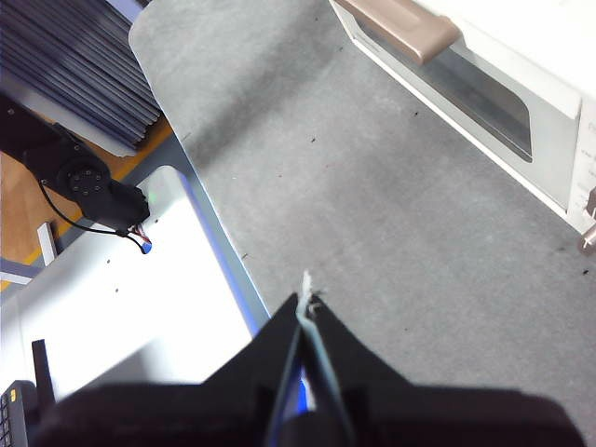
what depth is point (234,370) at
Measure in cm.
8.3 cm
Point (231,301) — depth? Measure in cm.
47.5 cm
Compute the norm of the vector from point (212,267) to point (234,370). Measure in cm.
43.2 cm
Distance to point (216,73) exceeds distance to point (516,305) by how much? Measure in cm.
26.8 cm
